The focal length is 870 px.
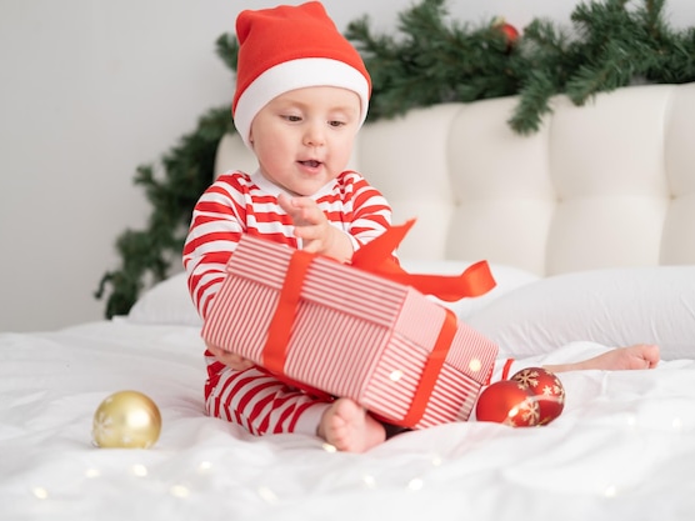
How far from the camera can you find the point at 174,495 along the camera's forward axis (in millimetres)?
753

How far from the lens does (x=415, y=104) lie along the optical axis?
237cm

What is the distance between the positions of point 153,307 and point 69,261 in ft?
3.82

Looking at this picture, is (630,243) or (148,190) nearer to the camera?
(630,243)

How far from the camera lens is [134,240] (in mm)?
2771

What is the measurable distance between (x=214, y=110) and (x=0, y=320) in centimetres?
130

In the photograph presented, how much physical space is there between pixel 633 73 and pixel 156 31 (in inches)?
67.1

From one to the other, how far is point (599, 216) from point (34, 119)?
218 cm

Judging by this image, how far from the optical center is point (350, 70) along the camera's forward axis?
1321 millimetres

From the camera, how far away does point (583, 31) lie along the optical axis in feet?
7.15

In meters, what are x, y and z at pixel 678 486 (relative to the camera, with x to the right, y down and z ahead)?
(0.29, 0.20, 0.75)

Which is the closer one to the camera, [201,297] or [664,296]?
[201,297]

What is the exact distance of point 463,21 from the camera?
244 cm

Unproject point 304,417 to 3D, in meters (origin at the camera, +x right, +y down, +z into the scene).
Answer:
(-0.05, 0.18, 1.01)

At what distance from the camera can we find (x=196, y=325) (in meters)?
2.13

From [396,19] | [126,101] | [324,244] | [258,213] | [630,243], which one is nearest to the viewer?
[324,244]

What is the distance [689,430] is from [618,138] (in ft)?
3.96

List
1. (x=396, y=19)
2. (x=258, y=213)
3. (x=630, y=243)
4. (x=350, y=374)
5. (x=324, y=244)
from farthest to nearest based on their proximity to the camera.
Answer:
(x=396, y=19) > (x=630, y=243) > (x=258, y=213) > (x=324, y=244) > (x=350, y=374)

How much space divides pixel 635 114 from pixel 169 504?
158cm

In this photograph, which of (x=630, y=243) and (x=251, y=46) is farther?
(x=630, y=243)

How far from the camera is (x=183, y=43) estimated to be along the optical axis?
299cm

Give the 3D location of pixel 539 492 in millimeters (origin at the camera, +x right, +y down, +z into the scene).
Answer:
(160, 193, 719)

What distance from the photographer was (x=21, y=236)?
3275mm
